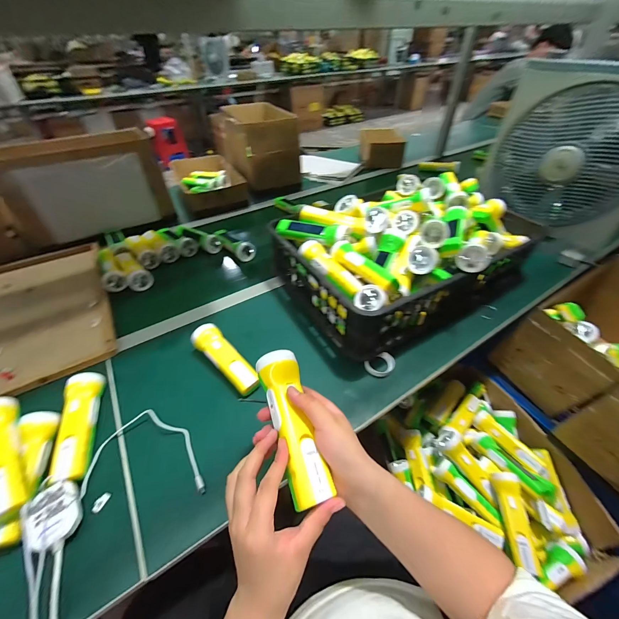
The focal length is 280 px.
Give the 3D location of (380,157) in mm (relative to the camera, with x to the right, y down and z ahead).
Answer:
(327, -696, 1282)

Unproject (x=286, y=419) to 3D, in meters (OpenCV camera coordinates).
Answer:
(-0.025, 0.123, 0.313)

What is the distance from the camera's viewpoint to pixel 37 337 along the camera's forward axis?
627 millimetres

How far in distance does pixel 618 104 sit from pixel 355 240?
0.661m

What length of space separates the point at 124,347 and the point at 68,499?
27.9 cm

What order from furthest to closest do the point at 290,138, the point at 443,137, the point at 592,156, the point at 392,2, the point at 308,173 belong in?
the point at 443,137
the point at 308,173
the point at 290,138
the point at 592,156
the point at 392,2

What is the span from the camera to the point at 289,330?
62.8 centimetres

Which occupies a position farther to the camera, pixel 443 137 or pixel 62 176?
pixel 443 137

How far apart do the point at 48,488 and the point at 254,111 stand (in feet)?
4.682

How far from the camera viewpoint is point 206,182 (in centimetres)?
112.7

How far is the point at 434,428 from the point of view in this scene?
2.457ft

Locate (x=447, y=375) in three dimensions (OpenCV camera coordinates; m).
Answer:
(0.415, 0.198, 0.843)

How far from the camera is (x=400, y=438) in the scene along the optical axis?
728mm

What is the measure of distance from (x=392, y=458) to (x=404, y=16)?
0.973 metres

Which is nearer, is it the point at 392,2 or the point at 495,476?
the point at 392,2

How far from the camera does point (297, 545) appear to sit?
26.0cm

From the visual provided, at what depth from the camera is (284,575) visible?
0.250 meters

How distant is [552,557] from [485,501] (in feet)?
0.522

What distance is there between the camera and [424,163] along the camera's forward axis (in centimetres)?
132.3

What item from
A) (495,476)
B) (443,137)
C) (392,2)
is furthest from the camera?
(443,137)

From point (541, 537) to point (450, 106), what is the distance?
1620 millimetres

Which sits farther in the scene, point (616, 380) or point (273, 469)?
point (616, 380)

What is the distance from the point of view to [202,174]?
1.201 meters
